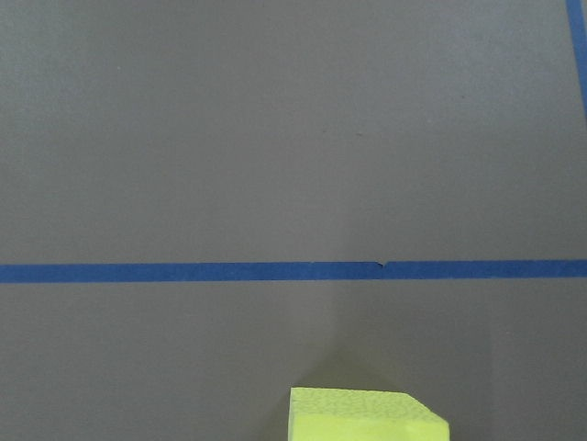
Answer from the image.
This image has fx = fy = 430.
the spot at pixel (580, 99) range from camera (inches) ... 10.0
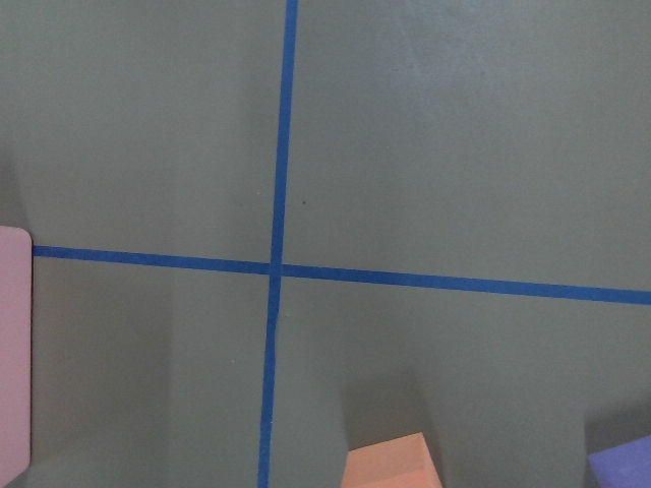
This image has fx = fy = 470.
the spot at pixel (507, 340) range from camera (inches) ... 14.3
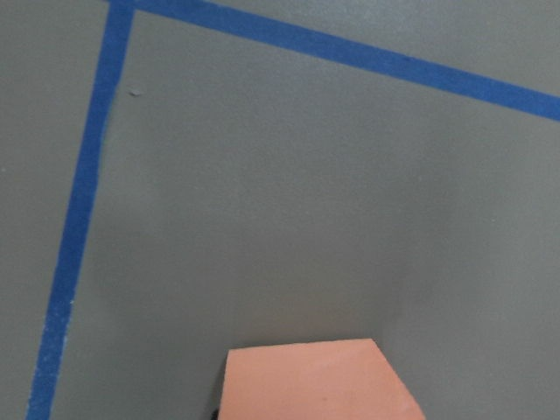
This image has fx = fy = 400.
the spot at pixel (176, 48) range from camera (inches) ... 6.5
